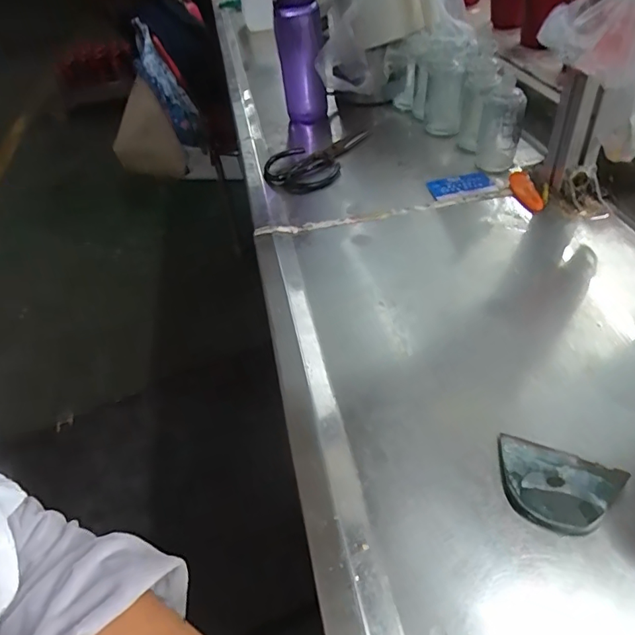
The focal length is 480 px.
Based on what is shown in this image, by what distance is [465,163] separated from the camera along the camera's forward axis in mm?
761

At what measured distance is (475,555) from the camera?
311 mm

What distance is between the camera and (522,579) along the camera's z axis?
297 millimetres

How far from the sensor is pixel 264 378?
1.149 meters

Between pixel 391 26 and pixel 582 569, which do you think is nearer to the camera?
pixel 582 569

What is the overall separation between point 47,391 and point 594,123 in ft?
5.668

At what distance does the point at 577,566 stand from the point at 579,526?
0.024m

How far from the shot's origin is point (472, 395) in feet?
2.067

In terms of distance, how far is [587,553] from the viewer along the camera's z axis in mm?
306

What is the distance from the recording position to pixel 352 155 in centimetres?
72.6

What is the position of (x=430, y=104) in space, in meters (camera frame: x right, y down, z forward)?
(0.185, -0.346, 0.788)

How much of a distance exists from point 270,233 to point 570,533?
0.425 meters

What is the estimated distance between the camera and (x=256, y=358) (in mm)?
1149

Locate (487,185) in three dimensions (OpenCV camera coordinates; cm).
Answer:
(23.1, -17.9, 65.5)

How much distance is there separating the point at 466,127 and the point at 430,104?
0.098m

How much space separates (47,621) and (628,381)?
61.6 centimetres

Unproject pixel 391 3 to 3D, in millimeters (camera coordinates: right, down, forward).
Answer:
(115, -490, 756)

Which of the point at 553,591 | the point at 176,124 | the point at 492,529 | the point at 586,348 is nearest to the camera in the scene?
the point at 553,591

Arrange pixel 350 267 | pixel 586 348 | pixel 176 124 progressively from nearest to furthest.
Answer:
pixel 350 267 < pixel 586 348 < pixel 176 124

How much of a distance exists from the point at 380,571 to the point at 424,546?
0.035 m

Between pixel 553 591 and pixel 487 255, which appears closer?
pixel 553 591

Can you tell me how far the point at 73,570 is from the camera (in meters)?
0.260

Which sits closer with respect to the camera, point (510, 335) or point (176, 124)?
point (510, 335)
